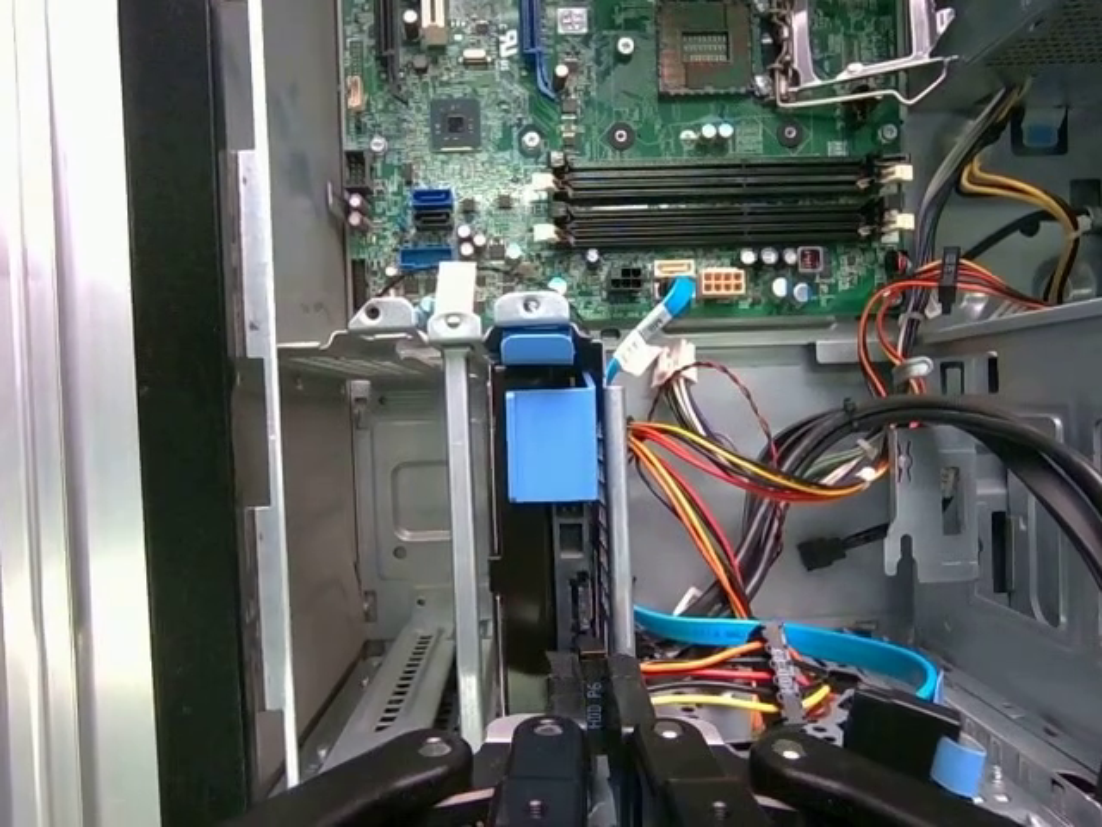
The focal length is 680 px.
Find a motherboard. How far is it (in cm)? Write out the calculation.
Position in the image: (598, 150)
Edge pixels: (346, 161), (887, 161)
Span in the image = 887 − 346 = 541 px
Physical span ≈ 23.2 cm
Distance = focal length × physical span / span in the image = 680 × 23.2 / 541 = 29.2 cm
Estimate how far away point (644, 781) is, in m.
0.102
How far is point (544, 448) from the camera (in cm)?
15.9
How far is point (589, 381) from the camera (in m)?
0.166
